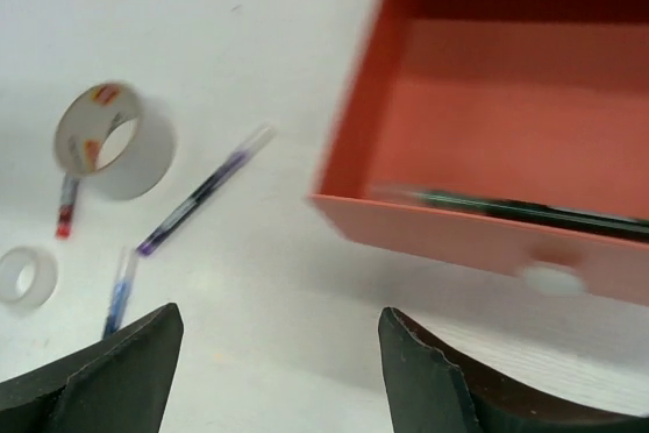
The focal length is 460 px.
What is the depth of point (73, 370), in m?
0.09
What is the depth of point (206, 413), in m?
0.31
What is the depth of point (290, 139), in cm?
34.8
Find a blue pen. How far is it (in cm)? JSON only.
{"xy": [255, 143], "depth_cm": 35.7}
